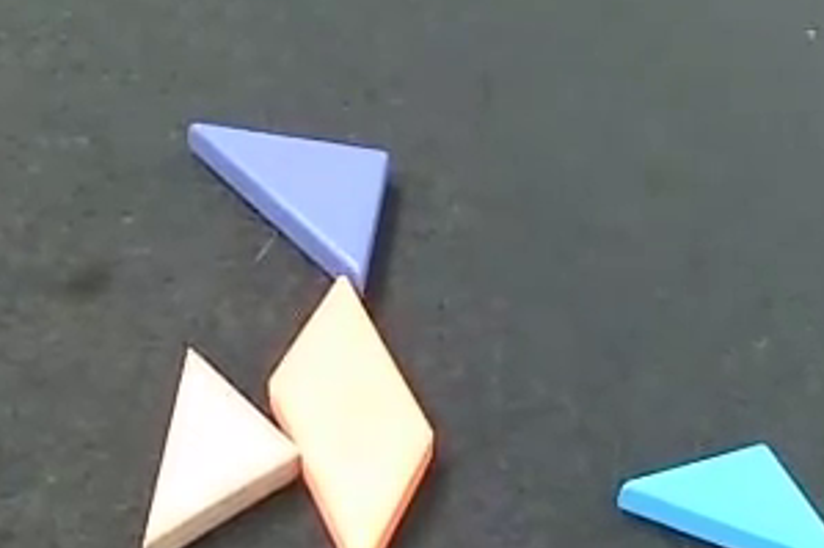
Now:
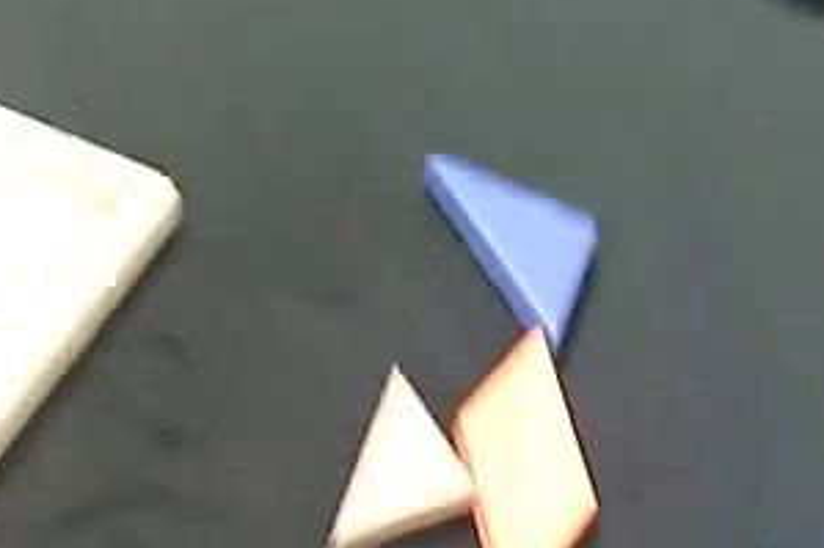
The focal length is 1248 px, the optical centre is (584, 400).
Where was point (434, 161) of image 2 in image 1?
[195, 124]
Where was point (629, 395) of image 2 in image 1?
[458, 319]
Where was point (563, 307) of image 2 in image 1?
[367, 246]
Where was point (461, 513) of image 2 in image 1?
[289, 481]
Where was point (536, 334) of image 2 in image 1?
[341, 282]
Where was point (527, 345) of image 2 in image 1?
[334, 295]
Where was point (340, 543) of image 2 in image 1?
[158, 541]
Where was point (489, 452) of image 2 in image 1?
[308, 414]
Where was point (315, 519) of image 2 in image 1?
[127, 522]
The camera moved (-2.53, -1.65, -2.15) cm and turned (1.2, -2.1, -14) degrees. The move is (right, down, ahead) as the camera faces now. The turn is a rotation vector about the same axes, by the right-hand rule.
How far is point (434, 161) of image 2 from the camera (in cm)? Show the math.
Match in image 1: (195, 124)
Lens distortion: small
Without the rotation = (195, 124) rotated by (-1.2, 2.1, 14) degrees = (320, 75)
Parallax in x = 320 - 434 = -114 px
Pixels from centre = 320 - 584 = -264 px
Depth = (focal length * move right - pixels from centre * move ahead) / parallax = (1248 * (-2.53) - (-264) * (-2.15)) / (-114) = (-3157.44 - 567.6) / (-114) = -3725.04 / (-114) = 32.7 cm
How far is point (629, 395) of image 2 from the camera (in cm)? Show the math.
Match in image 1: (458, 319)
Lens distortion: small
Without the rotation = (458, 319) rotated by (-1.2, 2.1, 14) degrees = (524, 323)
Parallax in x = 524 - 629 = -105 px
Pixels from centre = 524 - 584 = -60 px
Depth = (focal length * move right - pixels from centre * move ahead) / parallax = (1248 * (-2.53) - (-60) * (-2.15)) / (-105) = (-3157.44 - 129) / (-105) = -3286.44 / (-105) = 31.3 cm
